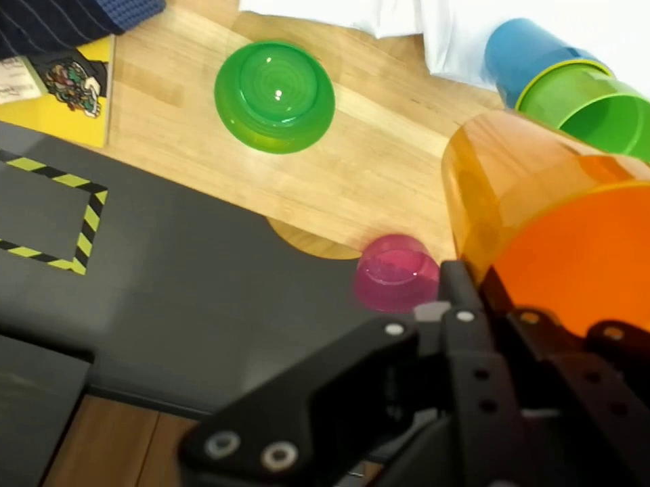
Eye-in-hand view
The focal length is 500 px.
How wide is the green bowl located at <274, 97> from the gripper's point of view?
0.118 m
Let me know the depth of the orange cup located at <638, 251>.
0.208 m
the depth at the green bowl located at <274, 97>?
0.532 m
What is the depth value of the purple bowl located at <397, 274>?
0.701 m
